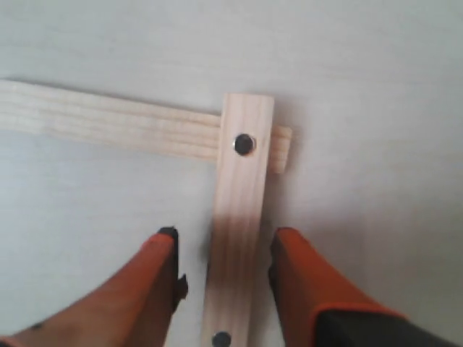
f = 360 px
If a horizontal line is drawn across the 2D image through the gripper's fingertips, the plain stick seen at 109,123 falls above it.
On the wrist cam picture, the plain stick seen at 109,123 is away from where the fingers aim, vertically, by 0.041 metres up.
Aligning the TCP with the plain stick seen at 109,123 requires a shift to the left.
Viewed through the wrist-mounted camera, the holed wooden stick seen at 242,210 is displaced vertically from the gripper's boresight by 0.012 metres up.
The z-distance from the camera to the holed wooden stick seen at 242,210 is 0.123 metres.
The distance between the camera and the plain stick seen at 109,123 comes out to 0.121 metres.
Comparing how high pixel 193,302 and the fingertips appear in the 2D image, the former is lower.
